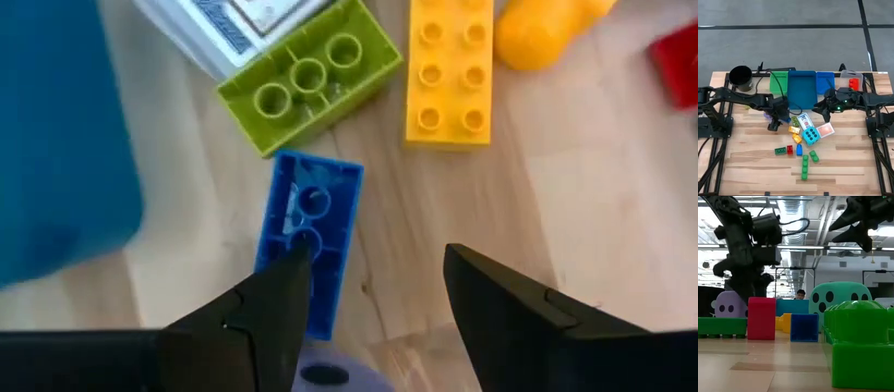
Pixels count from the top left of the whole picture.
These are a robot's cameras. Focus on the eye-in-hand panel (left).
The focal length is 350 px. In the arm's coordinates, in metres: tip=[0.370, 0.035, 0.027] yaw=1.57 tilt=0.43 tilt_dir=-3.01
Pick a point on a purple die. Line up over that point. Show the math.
Purple die: at (326, 375)
Where the gripper would land: (381, 252)
Gap right in the image ≈ -0.019 m
Gap up in the image ≈ -0.037 m
Image right, in the arm's axes = (cos(yaw), sin(yaw)) = (cos(1.57), sin(1.57)) = (0.001, 1.000)
Image up, in the arm's axes = (-sin(yaw), cos(yaw)) = (-1.000, 0.001)
Move = gap right * image right + gap up * image up = -0.019 * (0.001, 1.000) + (-0.037) * (-1.000, 0.001) = (0.037, -0.019) m
Goal = tip + move = (0.370, 0.035) + (0.037, -0.019) = (0.407, 0.016) m
Distance to move = sqrt(0.037^2 + (-0.019)^2) = 0.042 m
Already lined up (within 0.02 m)? 0.042 >= 0.02, so no
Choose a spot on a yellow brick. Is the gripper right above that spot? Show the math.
Yellow brick: at (447, 71)
Where the gripper would land: (381, 252)
Gap right in the image ≈ 0.024 m
Gap up in the image ≈ 0.069 m
Image right, in the arm's axes = (cos(yaw), sin(yaw)) = (cos(1.57), sin(1.57)) = (0.001, 1.000)
Image up, in the arm's axes = (-sin(yaw), cos(yaw)) = (-1.000, 0.001)
Move = gap right * image right + gap up * image up = 0.024 * (0.001, 1.000) + 0.069 * (-1.000, 0.001) = (-0.069, 0.024) m
Goal = tip + move = (0.370, 0.035) + (-0.069, 0.024) = (0.301, 0.059) m
Distance to move = sqrt((-0.069)^2 + 0.024^2) = 0.073 m
Lined up (within 0.02 m)? 0.073 >= 0.02, so no
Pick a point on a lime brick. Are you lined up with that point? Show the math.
Lime brick: at (311, 75)
Where the gripper would land: (381, 252)
Gap right in the image ≈ -0.027 m
Gap up in the image ≈ 0.068 m
Image right, in the arm's axes = (cos(yaw), sin(yaw)) = (cos(1.57), sin(1.57)) = (0.001, 1.000)
Image up, in the arm's axes = (-sin(yaw), cos(yaw)) = (-1.000, 0.001)
Move = gap right * image right + gap up * image up = -0.027 * (0.001, 1.000) + 0.068 * (-1.000, 0.001) = (-0.068, -0.027) m
Goal = tip + move = (0.370, 0.035) + (-0.068, -0.027) = (0.302, 0.008) m
Distance to move = sqrt((-0.068)^2 + (-0.027)^2) = 0.073 m
Lined up (within 0.02 m)? 0.073 >= 0.02, so no
